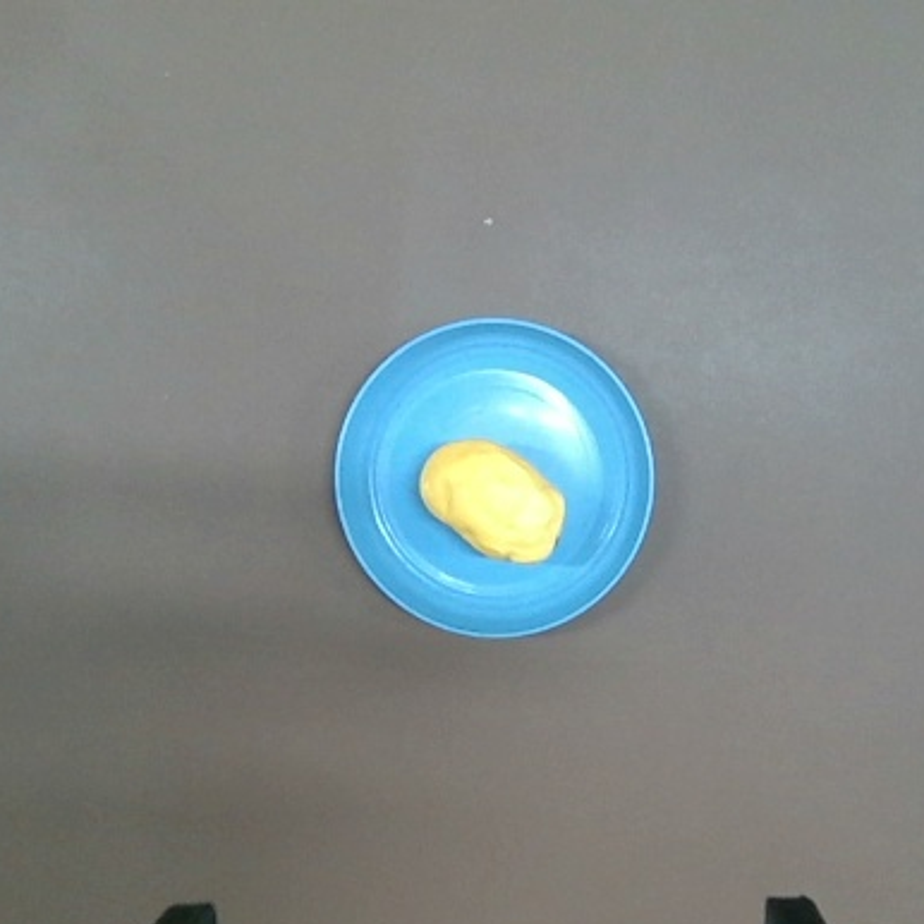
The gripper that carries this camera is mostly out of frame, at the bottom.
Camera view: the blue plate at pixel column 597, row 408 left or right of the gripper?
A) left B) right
B
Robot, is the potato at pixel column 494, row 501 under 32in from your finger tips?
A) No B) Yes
B
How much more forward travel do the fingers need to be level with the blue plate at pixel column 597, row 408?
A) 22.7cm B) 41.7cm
B
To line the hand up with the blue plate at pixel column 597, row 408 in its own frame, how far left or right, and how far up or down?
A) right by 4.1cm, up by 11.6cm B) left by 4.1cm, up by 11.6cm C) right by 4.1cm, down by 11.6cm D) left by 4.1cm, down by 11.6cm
A
